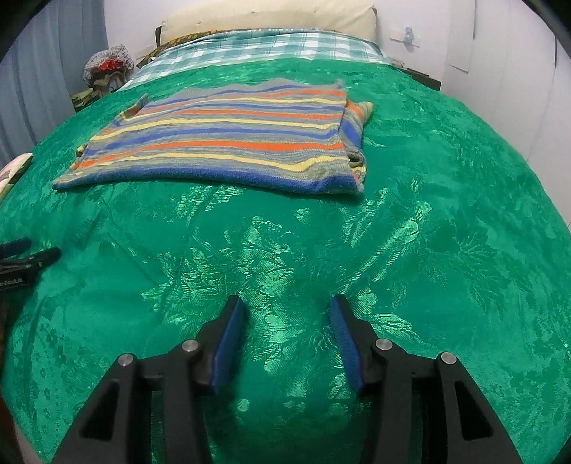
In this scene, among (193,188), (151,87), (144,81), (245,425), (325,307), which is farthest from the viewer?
(144,81)

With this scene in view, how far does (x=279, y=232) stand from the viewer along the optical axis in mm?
132

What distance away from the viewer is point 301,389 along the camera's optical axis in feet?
0.261

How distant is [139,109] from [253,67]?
45.0 cm

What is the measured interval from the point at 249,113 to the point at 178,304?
9.09 inches

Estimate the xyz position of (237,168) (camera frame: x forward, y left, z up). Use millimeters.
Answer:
(164, 36, 48)

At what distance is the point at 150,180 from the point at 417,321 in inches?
8.62

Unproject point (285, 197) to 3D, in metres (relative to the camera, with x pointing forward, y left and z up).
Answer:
(0.150, 0.000, 0.023)

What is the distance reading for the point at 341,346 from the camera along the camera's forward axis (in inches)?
3.29

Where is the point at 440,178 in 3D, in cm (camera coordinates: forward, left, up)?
(15.8, -13.4, 4.8)

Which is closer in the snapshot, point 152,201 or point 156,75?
point 152,201

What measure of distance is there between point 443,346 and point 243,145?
20.7 cm

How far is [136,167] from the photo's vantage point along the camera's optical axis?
17.8cm

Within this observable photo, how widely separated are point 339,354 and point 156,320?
9.3 centimetres

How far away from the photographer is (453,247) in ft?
0.375

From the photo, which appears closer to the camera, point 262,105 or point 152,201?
point 152,201

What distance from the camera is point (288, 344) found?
0.306 feet

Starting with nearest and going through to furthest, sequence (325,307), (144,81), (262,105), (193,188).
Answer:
(325,307) < (193,188) < (262,105) < (144,81)

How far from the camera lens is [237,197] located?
0.152m

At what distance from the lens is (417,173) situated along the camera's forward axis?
0.162 metres

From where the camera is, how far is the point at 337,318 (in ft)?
0.303

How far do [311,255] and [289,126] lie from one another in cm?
15.2

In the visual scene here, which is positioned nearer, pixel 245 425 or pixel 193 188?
pixel 245 425
